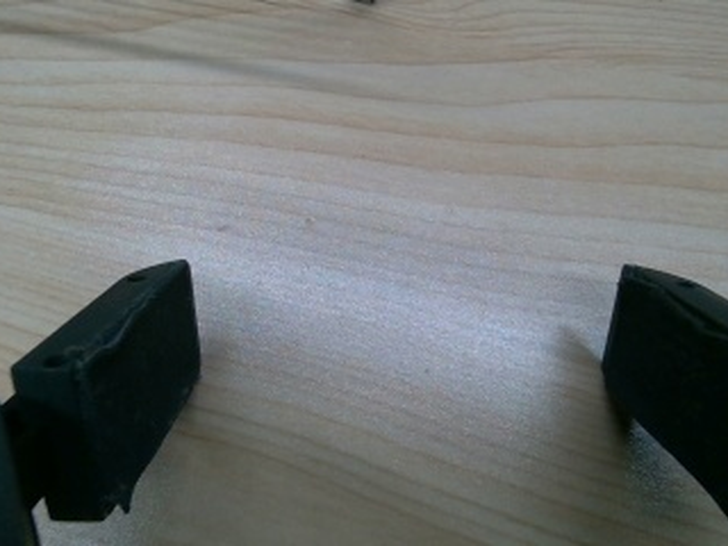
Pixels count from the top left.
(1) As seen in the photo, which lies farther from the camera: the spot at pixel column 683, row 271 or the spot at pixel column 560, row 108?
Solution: The spot at pixel column 560, row 108
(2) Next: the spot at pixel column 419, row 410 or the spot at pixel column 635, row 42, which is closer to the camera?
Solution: The spot at pixel column 419, row 410
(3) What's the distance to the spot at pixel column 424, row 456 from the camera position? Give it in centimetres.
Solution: 9.4 centimeters
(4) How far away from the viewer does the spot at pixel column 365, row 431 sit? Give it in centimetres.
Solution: 9.5 centimeters
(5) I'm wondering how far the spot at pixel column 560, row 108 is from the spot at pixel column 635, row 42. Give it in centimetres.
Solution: 3.8 centimeters
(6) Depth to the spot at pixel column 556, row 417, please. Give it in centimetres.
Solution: 9.7 centimeters
